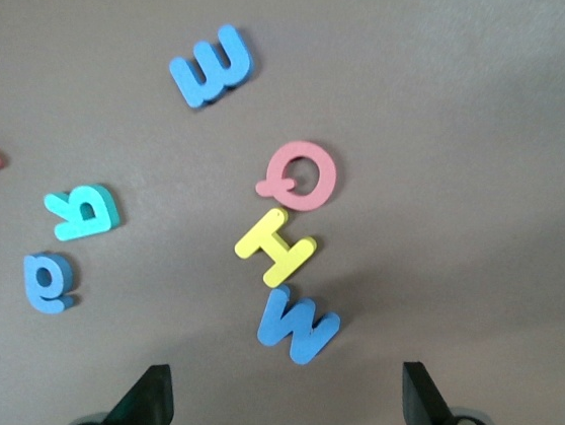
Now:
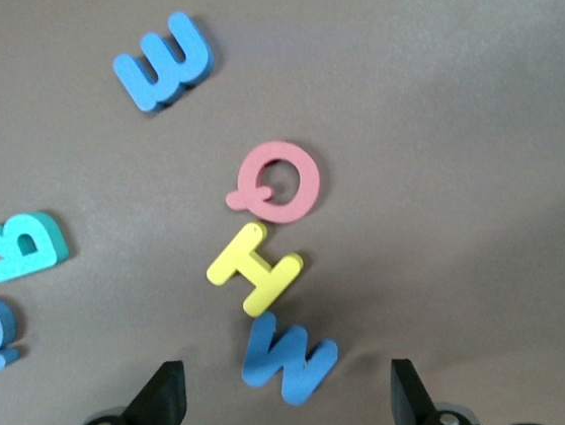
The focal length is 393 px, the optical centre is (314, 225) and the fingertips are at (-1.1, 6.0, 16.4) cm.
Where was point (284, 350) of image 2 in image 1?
[294, 318]
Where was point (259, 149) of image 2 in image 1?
[287, 147]
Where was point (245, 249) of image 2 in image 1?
[268, 230]
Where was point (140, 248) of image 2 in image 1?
[179, 221]
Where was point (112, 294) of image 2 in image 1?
[154, 259]
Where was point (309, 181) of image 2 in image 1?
[327, 176]
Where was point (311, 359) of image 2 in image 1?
[316, 327]
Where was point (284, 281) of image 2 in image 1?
[299, 260]
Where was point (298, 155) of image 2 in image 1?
[319, 154]
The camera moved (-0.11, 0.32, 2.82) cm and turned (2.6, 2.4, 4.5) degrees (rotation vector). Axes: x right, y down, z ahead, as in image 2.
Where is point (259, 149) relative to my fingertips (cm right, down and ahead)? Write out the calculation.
Same point in image 1: (287, 147)
Lens distortion: small
Corrected for the turn = (287, 147) rotated by (-2.6, -2.4, -4.5) degrees = (265, 168)
Shift in y = 168 − 149 = 19 px
Pixels from centre = 168 − 225 = -57 px
Depth = (focal length × move down − pixels from centre × move ahead) / shift = (393 × 0.32 − (-57) × 2.82) / 19 = (125.76 − (-160.74)) / 19 = 286.5 / 19 = 15.1 cm
Right of the camera = (x − centre x) × depth / focal length = (259 − 314) × 15.1 / 393 = -2.1 cm
Down from the camera = (y − centre y) × depth / focal length = (149 − 225) × 15.1 / 393 = -2.9 cm
Offset = (right, down, depth) − fingertips = (-2.1, -2.9, 15.1) − (-1.1, 6.0, 16.4) = (-1.0, -8.9, -1.3) cm
Between the fingers? no
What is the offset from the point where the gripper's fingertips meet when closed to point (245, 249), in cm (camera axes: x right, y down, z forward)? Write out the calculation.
Same point in image 1: (268, 230)
Lens distortion: small
Corrected for the turn = (268, 230) rotated by (-2.6, -2.4, -4.5) degrees = (252, 252)
Shift in x = 252 − 245 = 7 px, too small to triangulate
Depth ≈ 16.0 cm
Right of the camera = (x − centre x) × depth / focal length = (245 − 314) × 16.0 / 393 = -2.8 cm
Down from the camera = (y − centre y) × depth / focal length = (249 − 225) × 16.0 / 393 = 1.0 cm
Offset = (right, down, depth) − fingertips = (-2.8, 1.0, 16.0) − (-1.1, 6.0, 16.4) = (-1.7, -5.0, -0.4) cm
Between the fingers? no
